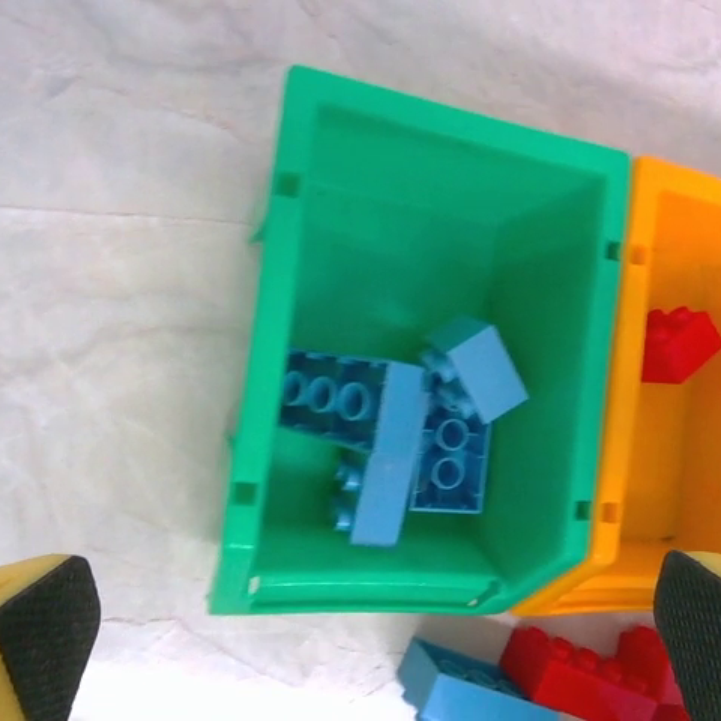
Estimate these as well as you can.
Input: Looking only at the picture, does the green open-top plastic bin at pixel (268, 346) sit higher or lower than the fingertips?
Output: Higher
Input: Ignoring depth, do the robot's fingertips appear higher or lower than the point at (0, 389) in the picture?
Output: Lower
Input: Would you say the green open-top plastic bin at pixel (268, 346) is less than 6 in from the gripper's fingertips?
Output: Yes
